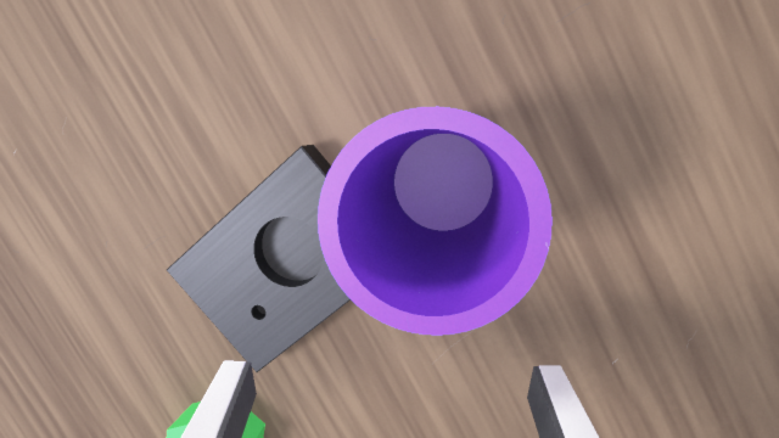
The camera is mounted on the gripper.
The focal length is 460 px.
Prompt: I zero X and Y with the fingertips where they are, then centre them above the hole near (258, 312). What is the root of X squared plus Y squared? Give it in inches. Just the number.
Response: 2

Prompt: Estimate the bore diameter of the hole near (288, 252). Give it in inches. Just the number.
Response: 1

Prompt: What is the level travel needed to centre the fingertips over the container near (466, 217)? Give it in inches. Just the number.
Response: 2

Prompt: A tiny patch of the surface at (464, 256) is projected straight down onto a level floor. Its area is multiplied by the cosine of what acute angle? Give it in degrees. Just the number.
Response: 88

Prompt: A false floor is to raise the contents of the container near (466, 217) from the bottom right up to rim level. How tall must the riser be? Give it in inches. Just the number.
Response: 3

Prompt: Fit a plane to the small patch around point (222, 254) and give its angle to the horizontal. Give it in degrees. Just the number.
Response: 0

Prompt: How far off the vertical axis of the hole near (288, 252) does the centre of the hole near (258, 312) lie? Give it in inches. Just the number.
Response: 1

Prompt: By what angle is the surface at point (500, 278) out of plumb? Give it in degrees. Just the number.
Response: 1

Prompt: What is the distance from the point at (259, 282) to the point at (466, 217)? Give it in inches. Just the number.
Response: 3

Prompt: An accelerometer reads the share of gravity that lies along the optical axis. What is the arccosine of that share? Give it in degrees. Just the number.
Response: 14

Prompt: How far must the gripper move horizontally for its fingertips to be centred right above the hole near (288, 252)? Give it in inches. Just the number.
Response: 2

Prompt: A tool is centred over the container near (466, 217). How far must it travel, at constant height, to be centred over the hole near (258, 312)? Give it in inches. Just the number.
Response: 3

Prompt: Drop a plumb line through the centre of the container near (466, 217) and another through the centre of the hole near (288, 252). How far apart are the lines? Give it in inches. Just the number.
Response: 2

